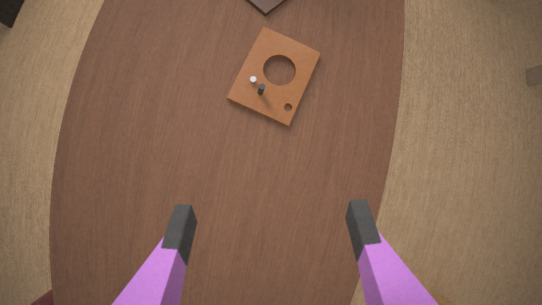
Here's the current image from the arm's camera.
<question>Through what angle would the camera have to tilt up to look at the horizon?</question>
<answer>84°.</answer>
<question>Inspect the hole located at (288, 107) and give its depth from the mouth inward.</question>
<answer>0.8 centimetres.</answer>
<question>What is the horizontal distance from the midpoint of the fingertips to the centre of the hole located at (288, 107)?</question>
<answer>10.8 centimetres.</answer>
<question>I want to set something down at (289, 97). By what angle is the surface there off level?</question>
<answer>0°.</answer>
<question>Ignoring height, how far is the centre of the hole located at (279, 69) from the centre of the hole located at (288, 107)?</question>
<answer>5.7 centimetres.</answer>
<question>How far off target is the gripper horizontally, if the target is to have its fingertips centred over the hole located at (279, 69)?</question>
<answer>15.7 centimetres.</answer>
